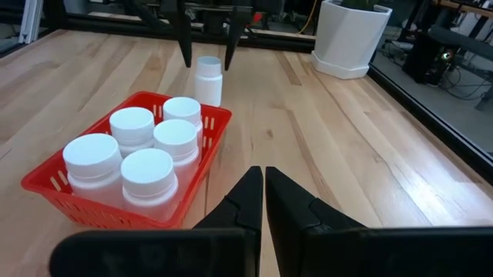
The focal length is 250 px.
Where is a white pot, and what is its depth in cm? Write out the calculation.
Pixel: (350, 31)
Opposite edges: (317, 33), (376, 45)
Apparent size = sqrt((376 - 317)^2 + (45 - 33)^2) = 60 px
Actual size: about 12.4 cm
Distance = focal length * actual size / apparent size = 250 * 12.4 / 60 = 51.7 cm
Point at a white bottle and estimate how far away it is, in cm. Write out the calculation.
Pixel: (149, 189)
Opposite edges: (123, 184), (178, 185)
Apparent size = sqrt((178 - 123)^2 + (185 - 184)^2) = 55 px
Actual size: about 3.6 cm
Distance = focal length * actual size / apparent size = 250 * 3.6 / 55 = 16.4 cm
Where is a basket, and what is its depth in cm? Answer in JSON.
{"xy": [45, 181], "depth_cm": 17.9}
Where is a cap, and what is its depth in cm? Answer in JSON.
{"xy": [91, 152], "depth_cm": 18.0}
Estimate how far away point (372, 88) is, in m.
0.524
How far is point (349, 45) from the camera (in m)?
0.506
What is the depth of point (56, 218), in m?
0.213
